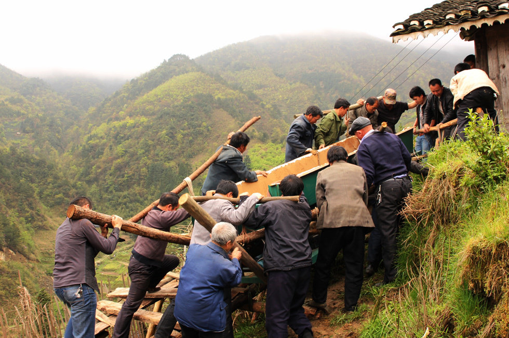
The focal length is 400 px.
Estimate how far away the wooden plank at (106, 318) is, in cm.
525.0
